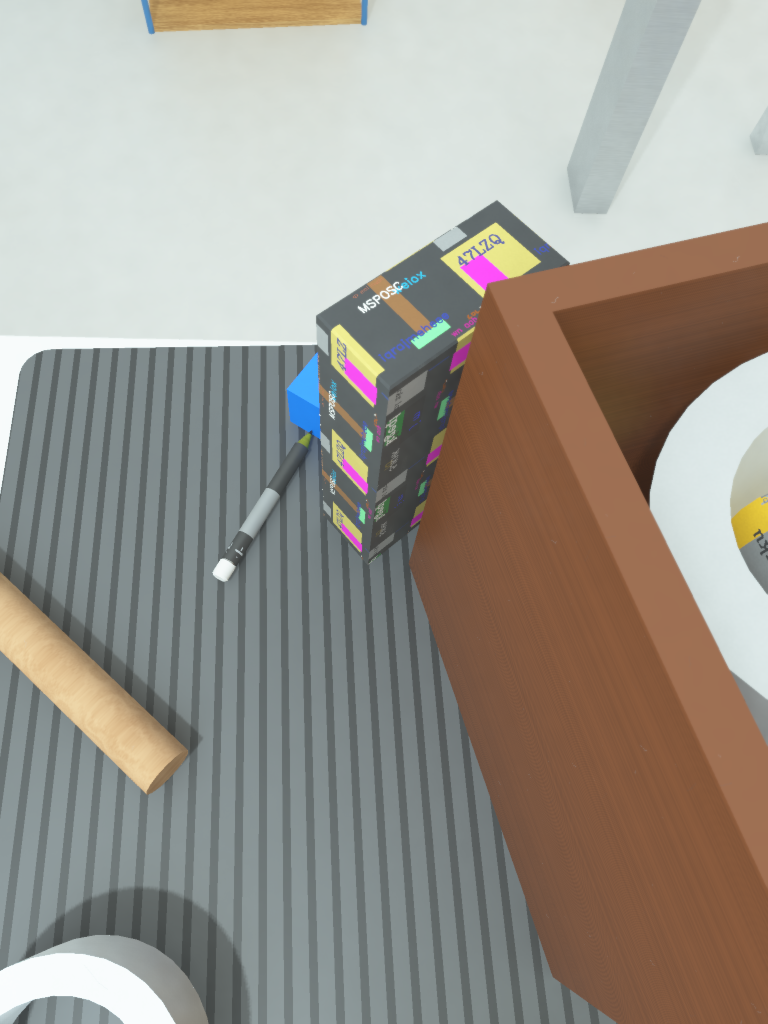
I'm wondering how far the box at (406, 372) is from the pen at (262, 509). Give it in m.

0.176 metres

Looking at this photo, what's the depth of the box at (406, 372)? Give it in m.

0.232 metres

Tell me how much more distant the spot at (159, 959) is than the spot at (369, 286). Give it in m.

0.056 metres

